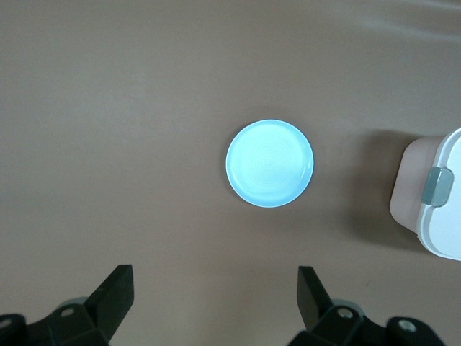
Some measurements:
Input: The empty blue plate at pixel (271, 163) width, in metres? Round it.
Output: 0.19 m, roughly.
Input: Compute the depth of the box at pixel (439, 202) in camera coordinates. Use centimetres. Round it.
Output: The box at pixel (439, 202) sits about 47 cm away.
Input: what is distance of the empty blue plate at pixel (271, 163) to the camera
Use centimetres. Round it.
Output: The depth is 60 cm.
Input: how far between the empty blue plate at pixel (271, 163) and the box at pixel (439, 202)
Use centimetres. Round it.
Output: Approximately 31 cm.
